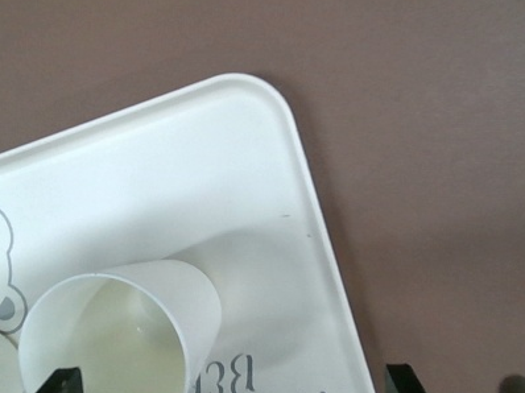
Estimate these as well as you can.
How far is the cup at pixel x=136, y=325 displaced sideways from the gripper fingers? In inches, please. left: 2.4 inches
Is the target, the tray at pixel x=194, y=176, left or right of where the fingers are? left
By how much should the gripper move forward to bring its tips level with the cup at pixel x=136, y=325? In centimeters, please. roughly 12.3 centimeters
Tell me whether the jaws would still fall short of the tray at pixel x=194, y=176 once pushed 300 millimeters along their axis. nope
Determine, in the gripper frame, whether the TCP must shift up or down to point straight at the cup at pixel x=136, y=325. down
